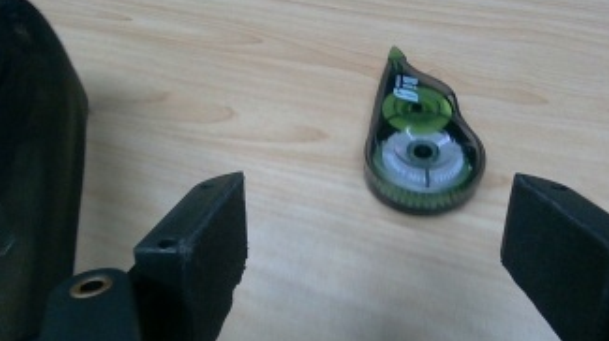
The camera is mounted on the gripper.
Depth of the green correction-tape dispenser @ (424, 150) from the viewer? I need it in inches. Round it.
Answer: The camera is 7 in from the green correction-tape dispenser @ (424, 150).
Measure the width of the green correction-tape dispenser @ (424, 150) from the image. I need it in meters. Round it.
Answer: Roughly 0.05 m.
